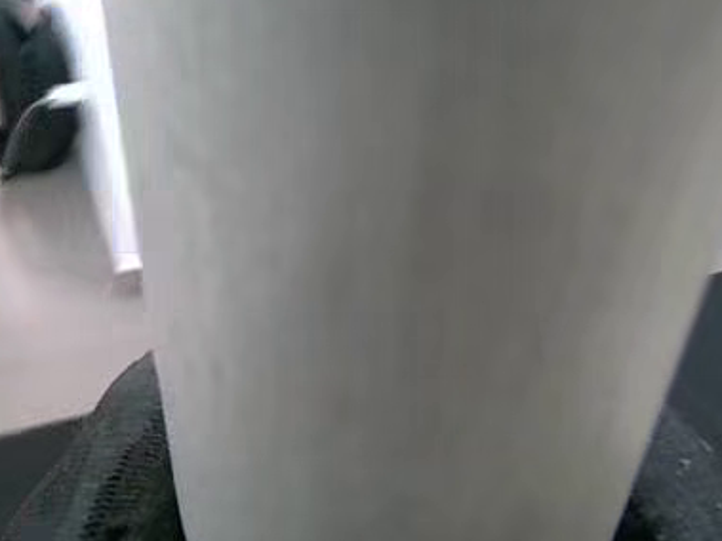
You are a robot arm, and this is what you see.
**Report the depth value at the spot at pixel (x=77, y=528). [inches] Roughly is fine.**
2 in

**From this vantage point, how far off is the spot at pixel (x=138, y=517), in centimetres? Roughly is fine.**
6 cm

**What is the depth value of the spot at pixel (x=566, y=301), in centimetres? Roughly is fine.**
5 cm

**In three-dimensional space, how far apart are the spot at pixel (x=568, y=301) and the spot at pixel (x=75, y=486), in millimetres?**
42 mm

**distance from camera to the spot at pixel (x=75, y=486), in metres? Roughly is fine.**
0.06 m

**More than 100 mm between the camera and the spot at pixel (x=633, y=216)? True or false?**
False

